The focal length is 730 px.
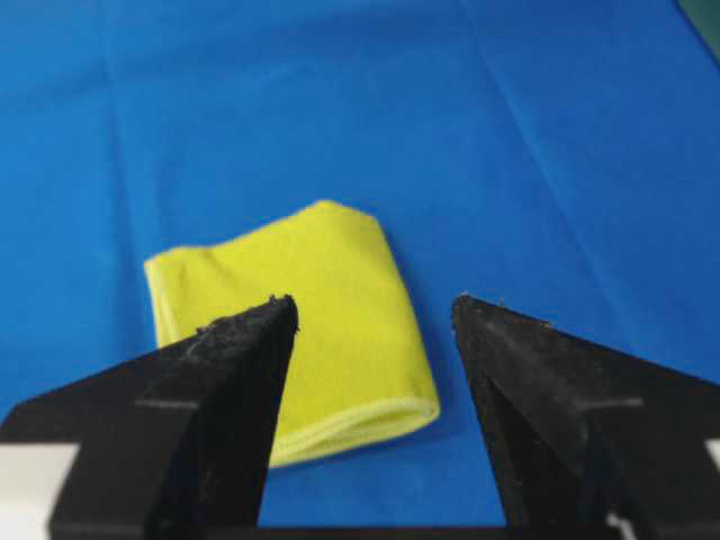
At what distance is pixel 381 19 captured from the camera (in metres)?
0.565

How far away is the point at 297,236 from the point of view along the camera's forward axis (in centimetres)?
44.4

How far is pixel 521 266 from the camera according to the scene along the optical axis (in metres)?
0.444

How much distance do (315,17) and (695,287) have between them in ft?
1.114

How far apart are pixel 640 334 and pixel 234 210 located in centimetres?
25.6

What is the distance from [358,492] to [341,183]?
0.203 metres

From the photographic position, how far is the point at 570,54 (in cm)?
54.5

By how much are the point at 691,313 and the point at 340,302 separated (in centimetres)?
20.4

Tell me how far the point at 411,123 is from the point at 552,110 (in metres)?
0.101

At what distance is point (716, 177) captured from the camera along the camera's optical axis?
1.582 ft

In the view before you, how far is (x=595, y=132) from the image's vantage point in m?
0.504

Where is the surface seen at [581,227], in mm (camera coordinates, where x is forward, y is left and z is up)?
(460, -142, 33)

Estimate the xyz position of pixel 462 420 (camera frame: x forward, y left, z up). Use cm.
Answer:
(39.0, -5.7, -7.4)

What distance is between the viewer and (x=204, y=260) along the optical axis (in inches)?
17.12

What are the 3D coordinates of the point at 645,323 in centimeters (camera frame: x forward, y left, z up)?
(42.2, -16.7, -2.5)

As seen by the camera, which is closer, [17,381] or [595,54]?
[17,381]

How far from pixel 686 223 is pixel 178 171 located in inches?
12.97

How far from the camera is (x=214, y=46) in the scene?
21.63 inches

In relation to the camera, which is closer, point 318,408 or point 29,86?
point 318,408

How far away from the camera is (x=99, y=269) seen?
442 millimetres
